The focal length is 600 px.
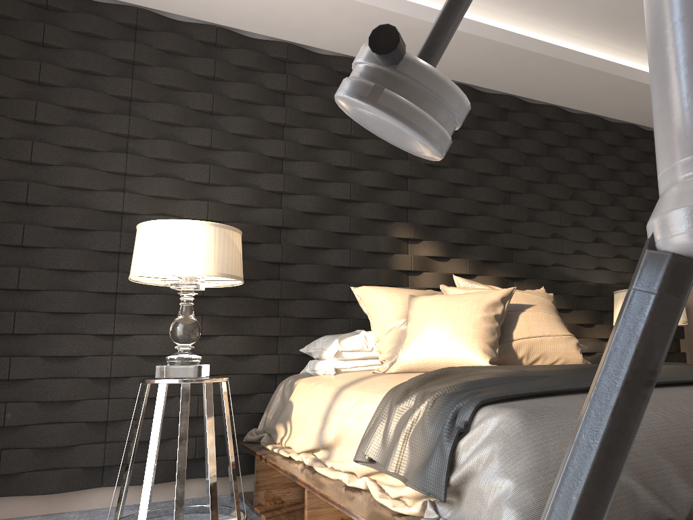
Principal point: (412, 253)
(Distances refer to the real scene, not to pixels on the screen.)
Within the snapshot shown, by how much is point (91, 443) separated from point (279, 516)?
3.20 ft

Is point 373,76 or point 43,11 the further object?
point 43,11

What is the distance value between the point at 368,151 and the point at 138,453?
2042 mm

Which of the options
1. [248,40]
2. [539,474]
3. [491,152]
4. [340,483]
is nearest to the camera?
[539,474]

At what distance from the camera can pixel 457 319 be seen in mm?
2509

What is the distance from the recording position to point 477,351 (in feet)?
7.88

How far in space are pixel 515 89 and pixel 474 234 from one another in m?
1.09

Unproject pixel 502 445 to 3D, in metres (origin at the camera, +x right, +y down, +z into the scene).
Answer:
(0.20, 0.43, 1.34)

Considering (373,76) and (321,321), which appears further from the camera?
(321,321)

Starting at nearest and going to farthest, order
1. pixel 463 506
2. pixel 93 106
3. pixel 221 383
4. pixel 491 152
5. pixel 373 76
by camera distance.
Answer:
1. pixel 373 76
2. pixel 463 506
3. pixel 221 383
4. pixel 93 106
5. pixel 491 152

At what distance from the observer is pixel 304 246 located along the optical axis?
131 inches

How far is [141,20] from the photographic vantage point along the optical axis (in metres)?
3.11

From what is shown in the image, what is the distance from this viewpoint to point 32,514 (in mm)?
2647

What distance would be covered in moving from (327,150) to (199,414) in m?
1.61

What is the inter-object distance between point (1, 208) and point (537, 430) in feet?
8.58

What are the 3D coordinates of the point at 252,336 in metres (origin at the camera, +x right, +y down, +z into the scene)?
(-0.84, 0.43, 3.13)

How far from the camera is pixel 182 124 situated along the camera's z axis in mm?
3133

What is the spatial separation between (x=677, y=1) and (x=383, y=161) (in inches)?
136

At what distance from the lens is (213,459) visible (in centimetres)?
232

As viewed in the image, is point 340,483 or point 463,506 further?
point 340,483

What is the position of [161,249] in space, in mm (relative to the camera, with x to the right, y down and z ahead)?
(-997, -18, 2369)

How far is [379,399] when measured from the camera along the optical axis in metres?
2.05

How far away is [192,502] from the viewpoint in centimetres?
287
